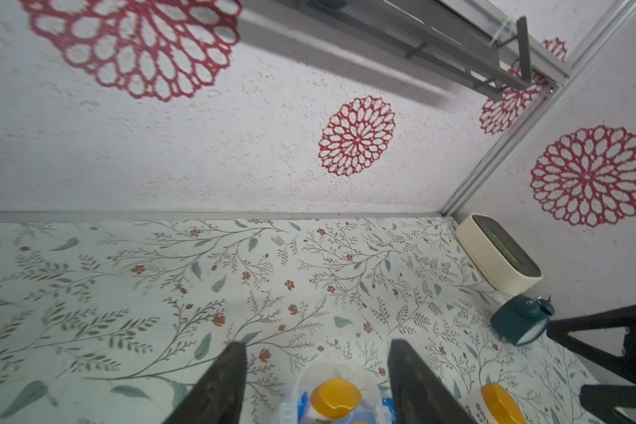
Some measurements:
move needed by the fingertips to reach the lid at 335,397, gripper frame
(in centimeters)
right: 1.0; down: 14.6; forward: 6.5

